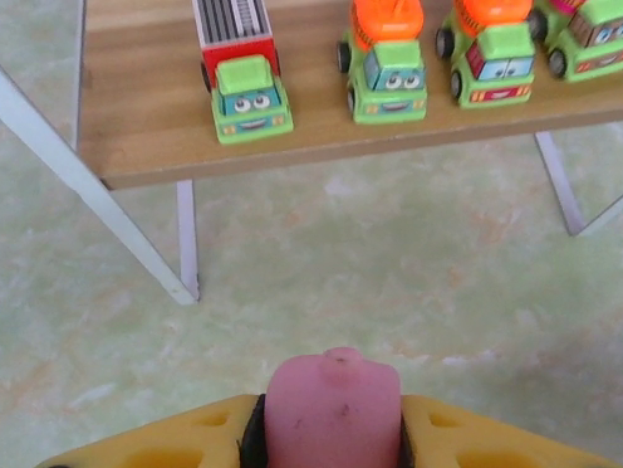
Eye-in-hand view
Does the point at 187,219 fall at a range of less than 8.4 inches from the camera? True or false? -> False
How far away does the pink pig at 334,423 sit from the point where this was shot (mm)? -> Approximately 76 millimetres
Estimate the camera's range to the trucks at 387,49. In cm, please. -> Approximately 18.0 centimetres
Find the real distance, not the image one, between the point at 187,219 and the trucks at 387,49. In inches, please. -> Approximately 8.9 inches
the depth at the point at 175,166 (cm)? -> Approximately 19.7 centimetres
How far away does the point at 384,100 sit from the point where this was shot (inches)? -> Approximately 7.4 inches
